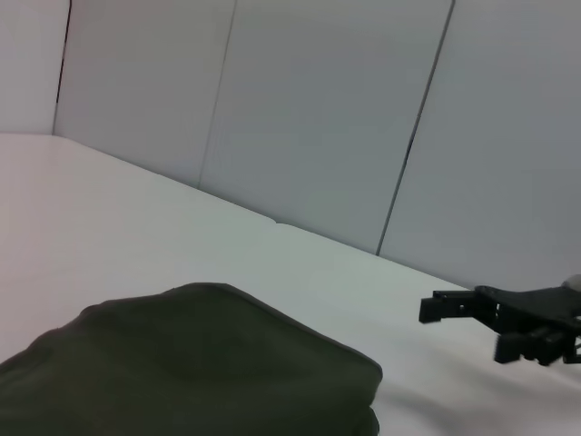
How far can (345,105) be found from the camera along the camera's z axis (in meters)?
0.925

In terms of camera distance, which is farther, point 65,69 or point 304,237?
point 65,69

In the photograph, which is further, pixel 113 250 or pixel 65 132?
pixel 65 132

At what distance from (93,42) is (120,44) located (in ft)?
0.217

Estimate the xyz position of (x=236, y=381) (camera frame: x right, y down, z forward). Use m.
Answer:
(-0.038, 0.128, 0.445)

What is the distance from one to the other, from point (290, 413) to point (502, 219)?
0.560 meters

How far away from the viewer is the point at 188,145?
1066mm

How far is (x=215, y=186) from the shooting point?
105.4cm

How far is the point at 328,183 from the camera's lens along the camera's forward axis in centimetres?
95.9

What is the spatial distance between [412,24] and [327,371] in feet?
1.960

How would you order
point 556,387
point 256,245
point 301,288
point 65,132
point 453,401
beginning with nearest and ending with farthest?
1. point 453,401
2. point 556,387
3. point 301,288
4. point 256,245
5. point 65,132

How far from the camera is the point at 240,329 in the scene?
53.1 centimetres

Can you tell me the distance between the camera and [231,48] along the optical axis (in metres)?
0.998

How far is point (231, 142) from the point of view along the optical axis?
3.366ft

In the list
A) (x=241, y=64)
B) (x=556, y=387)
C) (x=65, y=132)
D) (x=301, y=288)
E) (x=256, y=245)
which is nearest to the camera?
(x=556, y=387)

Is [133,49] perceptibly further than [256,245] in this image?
Yes

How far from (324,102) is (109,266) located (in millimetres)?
491

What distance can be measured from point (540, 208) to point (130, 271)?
59.3 cm

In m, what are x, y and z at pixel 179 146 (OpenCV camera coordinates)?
(-0.204, -0.146, 1.075)

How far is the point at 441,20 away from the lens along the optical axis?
0.844m

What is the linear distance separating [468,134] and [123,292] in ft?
1.866

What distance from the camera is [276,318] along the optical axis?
1.866ft

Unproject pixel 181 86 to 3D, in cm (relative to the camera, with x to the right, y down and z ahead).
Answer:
(-19.6, -25.6, 105.2)
